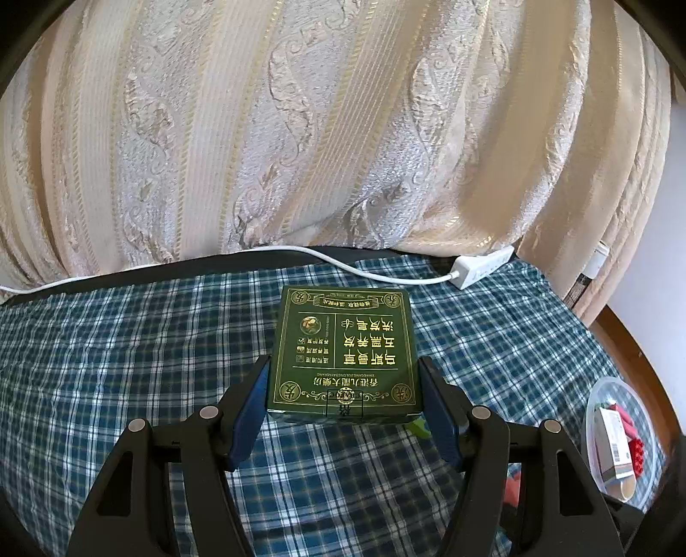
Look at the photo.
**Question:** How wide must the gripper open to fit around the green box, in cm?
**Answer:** roughly 6.4 centimetres

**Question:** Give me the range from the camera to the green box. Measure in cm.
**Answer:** roughly 11.1 centimetres

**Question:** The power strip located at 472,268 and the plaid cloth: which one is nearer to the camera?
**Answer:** the plaid cloth

